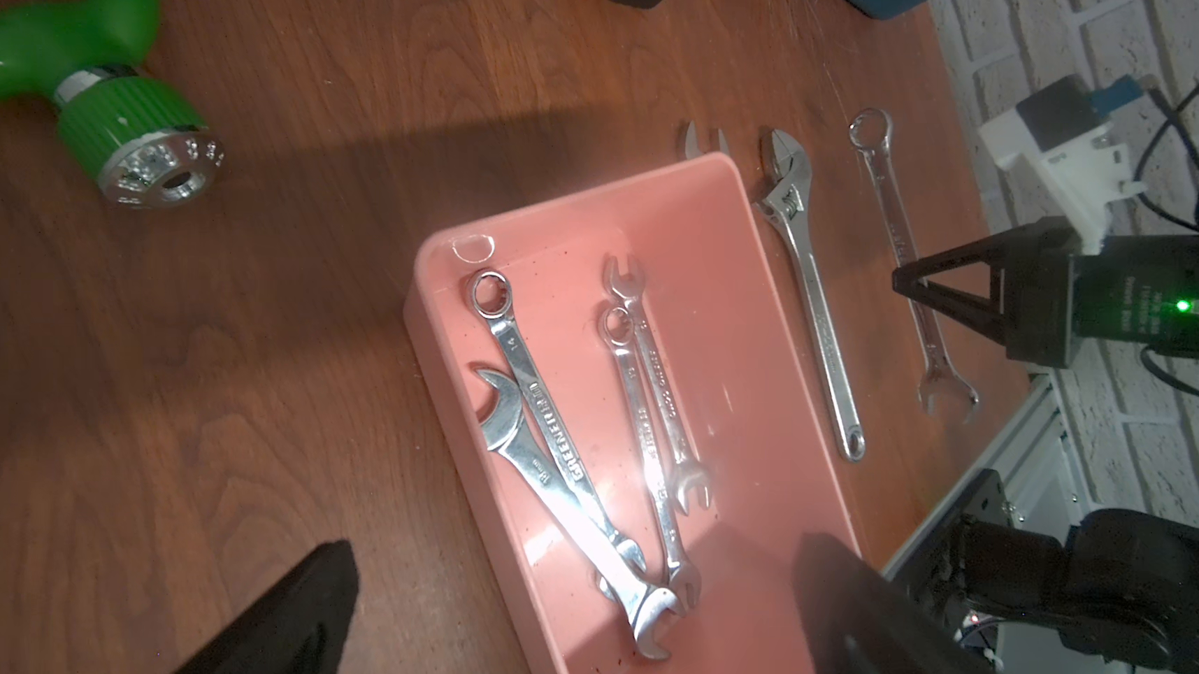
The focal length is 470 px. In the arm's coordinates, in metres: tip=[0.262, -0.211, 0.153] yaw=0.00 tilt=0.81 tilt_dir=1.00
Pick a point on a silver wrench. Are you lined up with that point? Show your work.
Silver wrench: at (508, 435)
Going straight down, the gripper lands at: (429, 451)
Gap right in the image ~ 0.035 m
Gap up in the image ~ 0.005 m
Image right, in the arm's axes = (cos(yaw), sin(yaw)) = (cos(0.00), sin(0.00)) = (1.000, 0.000)
Image up, in the arm's axes = (-sin(yaw), cos(yaw)) = (0.000, 1.000)
Move = gap right * image right + gap up * image up = 0.035 * (1.000, 0.000) + 0.005 * (0.000, 1.000) = (0.035, 0.005) m
New position = tip + move = (0.262, -0.211) + (0.035, 0.005) = (0.297, -0.206) m
Distance to move = sqrt(0.035**2 + 0.005**2) = 0.035 m
Lined up (within 0.02 m)? 0.035 >= 0.02, so no
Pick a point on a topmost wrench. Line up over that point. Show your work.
Topmost wrench: at (499, 316)
Going straight down, the gripper lands at: (429, 451)
Gap right in the image ~ 0.028 m
Gap up in the image ~ 0.059 m
Image right, in the arm's axes = (cos(yaw), sin(yaw)) = (cos(0.00), sin(0.00)) = (1.000, 0.000)
Image up, in the arm's axes = (-sin(yaw), cos(yaw)) = (0.000, 1.000)
Move = gap right * image right + gap up * image up = 0.028 * (1.000, 0.000) + 0.059 * (0.000, 1.000) = (0.028, 0.059) m
New position = tip + move = (0.262, -0.211) + (0.028, 0.059) = (0.290, -0.152) m
Distance to move = sqrt(0.028**2 + 0.059**2) = 0.065 m
Lined up before the move (within 0.02 m)? 0.065 >= 0.02, so no
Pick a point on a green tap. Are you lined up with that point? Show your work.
Green tap: at (61, 51)
Going straight down, the gripper lands at: (429, 451)
Gap right in the image ~ -0.130 m
Gap up in the image ~ 0.128 m
Image right, in the arm's axes = (cos(yaw), sin(yaw)) = (cos(0.00), sin(0.00)) = (1.000, 0.000)
Image up, in the arm's axes = (-sin(yaw), cos(yaw)) = (0.000, 1.000)
Move = gap right * image right + gap up * image up = -0.130 * (1.000, 0.000) + 0.128 * (0.000, 1.000) = (-0.130, 0.128) m
New position = tip + move = (0.262, -0.211) + (-0.130, 0.128) = (0.132, -0.083) m
Distance to move = sqrt((-0.130)**2 + 0.128**2) = 0.182 m
Lined up (within 0.02 m)? 0.182 >= 0.02, so no
